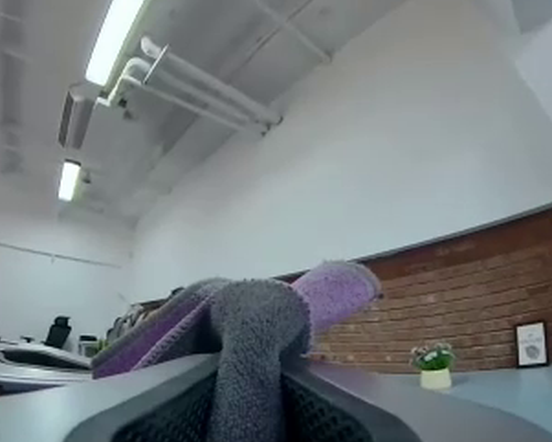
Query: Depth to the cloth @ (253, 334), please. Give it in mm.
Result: Estimated at 94 mm.
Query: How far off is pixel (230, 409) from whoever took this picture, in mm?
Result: It's 79 mm away.
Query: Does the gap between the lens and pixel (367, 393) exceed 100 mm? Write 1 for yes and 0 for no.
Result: 0
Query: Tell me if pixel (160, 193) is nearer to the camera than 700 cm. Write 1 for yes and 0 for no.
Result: 1
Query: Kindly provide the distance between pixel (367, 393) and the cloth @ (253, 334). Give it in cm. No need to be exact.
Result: Around 4 cm.
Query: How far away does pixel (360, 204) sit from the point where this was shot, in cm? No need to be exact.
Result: About 169 cm from the camera.
